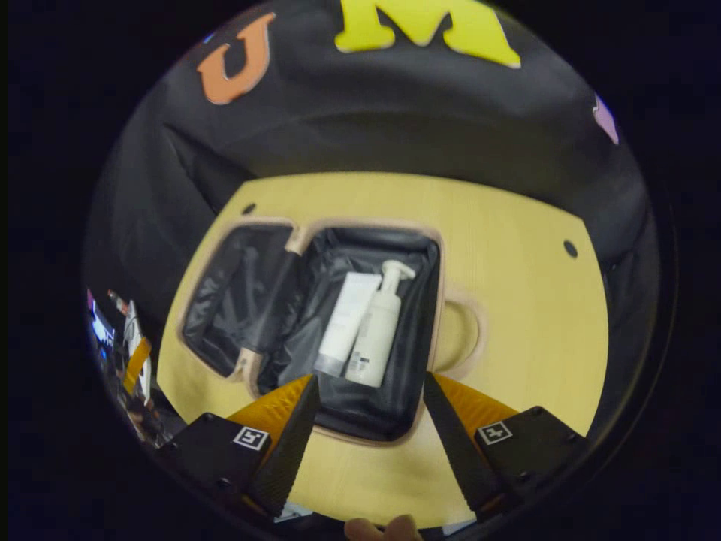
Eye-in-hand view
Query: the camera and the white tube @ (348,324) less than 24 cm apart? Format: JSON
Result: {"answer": false}
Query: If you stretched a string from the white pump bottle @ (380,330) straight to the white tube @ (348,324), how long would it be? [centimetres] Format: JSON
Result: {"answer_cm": 4.9}
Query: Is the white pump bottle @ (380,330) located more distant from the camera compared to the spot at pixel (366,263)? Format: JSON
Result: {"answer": false}
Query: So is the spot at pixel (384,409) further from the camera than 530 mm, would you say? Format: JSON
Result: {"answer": false}
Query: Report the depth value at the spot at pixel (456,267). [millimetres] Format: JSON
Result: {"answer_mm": 430}
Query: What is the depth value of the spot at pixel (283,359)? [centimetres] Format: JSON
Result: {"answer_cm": 34.0}
